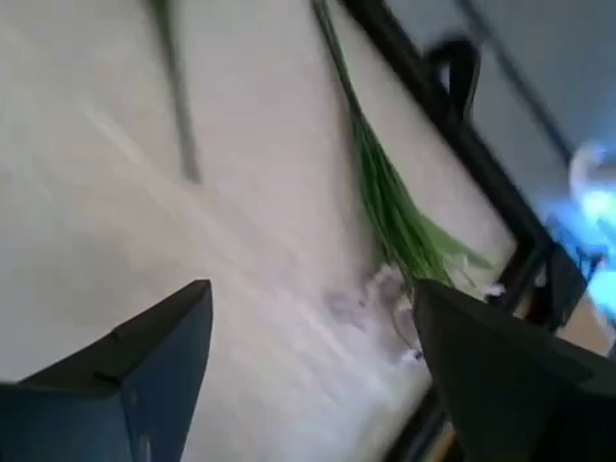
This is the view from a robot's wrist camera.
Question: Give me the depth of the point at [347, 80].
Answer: 330 mm.

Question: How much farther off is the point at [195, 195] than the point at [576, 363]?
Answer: 211 mm.

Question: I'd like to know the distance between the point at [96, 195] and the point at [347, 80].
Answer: 206 mm.

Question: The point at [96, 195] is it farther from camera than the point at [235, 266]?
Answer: No.

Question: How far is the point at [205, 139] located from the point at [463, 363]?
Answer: 236 mm.

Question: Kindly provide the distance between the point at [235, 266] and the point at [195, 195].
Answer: 56 mm.

